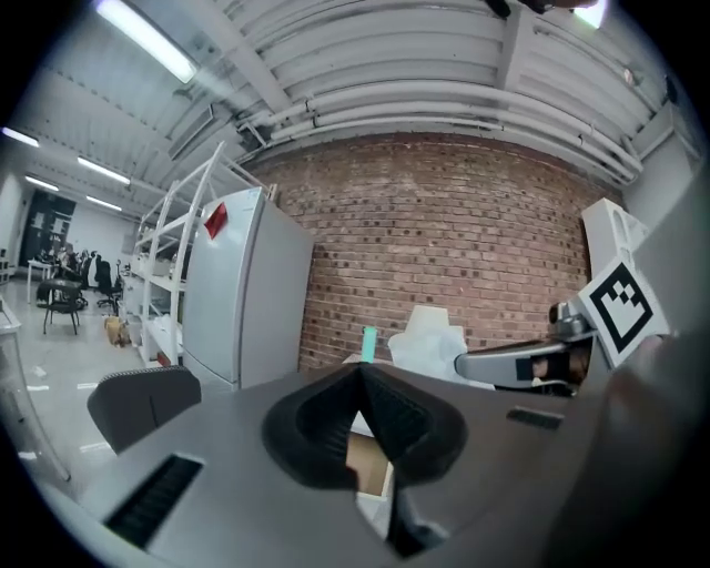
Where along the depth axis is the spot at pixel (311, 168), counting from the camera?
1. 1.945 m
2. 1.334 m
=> 2
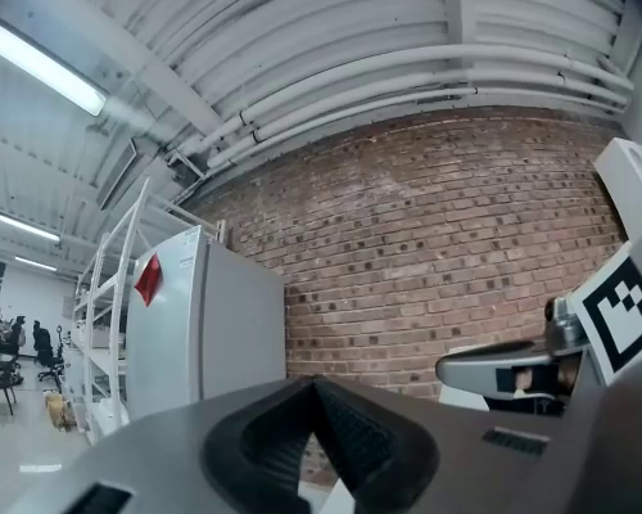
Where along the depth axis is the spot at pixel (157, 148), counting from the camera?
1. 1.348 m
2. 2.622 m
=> 1
